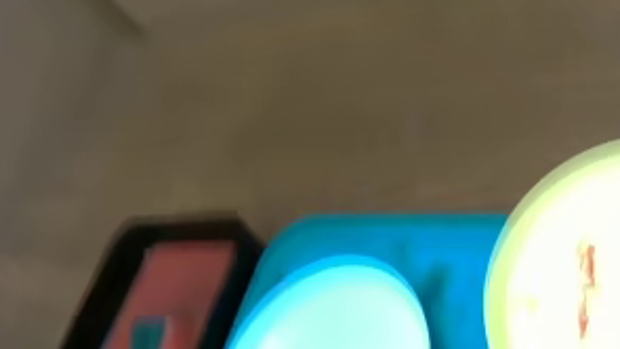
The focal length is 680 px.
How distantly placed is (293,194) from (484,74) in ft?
0.68

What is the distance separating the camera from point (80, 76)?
108.1 centimetres

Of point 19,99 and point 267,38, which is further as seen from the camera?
point 19,99

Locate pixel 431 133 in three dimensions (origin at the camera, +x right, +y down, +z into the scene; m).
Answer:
(0.106, -0.035, 0.583)

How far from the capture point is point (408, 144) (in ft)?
1.95

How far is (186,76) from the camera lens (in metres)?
0.92

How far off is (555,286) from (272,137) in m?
0.38

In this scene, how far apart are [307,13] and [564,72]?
0.38 meters

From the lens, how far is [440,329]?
1.506 feet

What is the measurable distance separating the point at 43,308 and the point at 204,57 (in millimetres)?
363

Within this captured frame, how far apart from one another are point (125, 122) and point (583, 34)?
618mm

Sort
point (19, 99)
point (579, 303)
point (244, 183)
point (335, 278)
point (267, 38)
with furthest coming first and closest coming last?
point (19, 99)
point (267, 38)
point (244, 183)
point (335, 278)
point (579, 303)

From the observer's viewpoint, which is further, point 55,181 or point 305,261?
point 55,181

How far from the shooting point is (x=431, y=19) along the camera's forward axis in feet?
2.22

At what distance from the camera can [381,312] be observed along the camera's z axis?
49.1 centimetres

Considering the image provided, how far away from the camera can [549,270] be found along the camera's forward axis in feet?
1.37

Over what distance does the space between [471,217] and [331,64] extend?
300mm

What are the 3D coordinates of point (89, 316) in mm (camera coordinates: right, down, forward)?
(-209, 137, 680)

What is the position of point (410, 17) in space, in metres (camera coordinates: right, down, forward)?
(0.105, -0.159, 0.700)

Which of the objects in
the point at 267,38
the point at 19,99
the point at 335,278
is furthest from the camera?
the point at 19,99

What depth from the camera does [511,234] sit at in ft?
1.41

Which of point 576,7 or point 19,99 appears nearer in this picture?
point 576,7

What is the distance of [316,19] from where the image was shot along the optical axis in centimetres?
81.2
